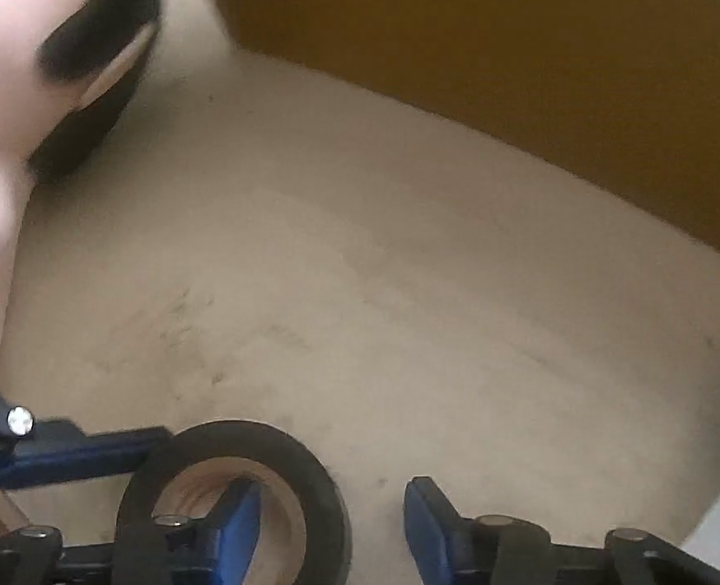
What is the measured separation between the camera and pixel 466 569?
9.8cm

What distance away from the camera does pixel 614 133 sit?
20.1cm

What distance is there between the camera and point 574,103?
0.665 feet

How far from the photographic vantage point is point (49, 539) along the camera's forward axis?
0.08 m
